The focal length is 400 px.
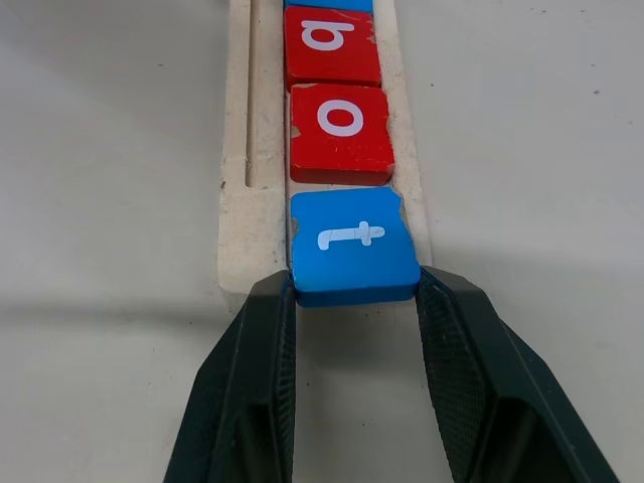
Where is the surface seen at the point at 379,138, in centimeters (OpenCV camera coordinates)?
(1.9, -3.1, 11.9)

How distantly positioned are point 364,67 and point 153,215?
0.081 meters

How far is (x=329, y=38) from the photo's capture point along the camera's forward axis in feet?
0.429

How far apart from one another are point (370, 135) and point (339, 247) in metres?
0.042

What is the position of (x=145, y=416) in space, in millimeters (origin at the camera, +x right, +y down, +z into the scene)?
(-42, 42, 96)

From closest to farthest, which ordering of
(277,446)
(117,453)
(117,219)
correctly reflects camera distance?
(277,446), (117,453), (117,219)

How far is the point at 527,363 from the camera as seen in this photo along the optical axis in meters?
0.064

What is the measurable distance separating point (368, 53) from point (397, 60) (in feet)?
0.048

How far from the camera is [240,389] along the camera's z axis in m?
0.061

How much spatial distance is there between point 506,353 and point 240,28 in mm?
132

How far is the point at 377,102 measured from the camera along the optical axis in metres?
0.124

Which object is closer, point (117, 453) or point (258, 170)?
point (117, 453)

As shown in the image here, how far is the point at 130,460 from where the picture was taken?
0.302ft

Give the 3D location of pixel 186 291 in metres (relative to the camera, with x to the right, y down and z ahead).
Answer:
(-0.035, 0.013, 0.108)

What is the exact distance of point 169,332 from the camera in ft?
0.341

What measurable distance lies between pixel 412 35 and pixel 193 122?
3.59 inches

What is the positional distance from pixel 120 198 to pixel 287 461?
8.7 centimetres

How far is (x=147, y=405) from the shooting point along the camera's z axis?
0.318 ft

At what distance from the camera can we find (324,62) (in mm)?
127

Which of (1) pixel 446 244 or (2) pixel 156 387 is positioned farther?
(1) pixel 446 244

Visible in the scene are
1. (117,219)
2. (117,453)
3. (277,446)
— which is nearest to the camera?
(277,446)

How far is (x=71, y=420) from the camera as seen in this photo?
9.4cm

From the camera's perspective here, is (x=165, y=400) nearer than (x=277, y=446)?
No
